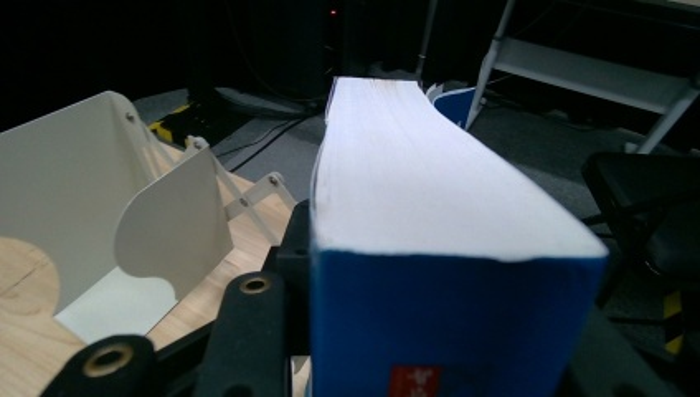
How much distance separates the camera from the spot at pixel (142, 325), in meters? Reply in plain English.
The depth is 0.33 m.

The spot at pixel (207, 81) — depth, in meters? Reply in plain English.
1.50 m or so.

What's the straight distance from the spot at pixel (177, 90) over to the spot at pixel (142, 325), in meters? Reply in plain English.
Best guess: 1.52 m.

Check whether the spot at pixel (89, 146) lies at a greater depth than the spot at pixel (454, 52). Yes or no?
No

Depth estimate for the spot at pixel (218, 85), please. (Unit: meters) Reply in plain English.
Depth: 1.70 m.

I'd like the distance from the camera to the spot at pixel (177, 90). (Unit: meters) Reply in plain English.
The depth is 1.60 m.

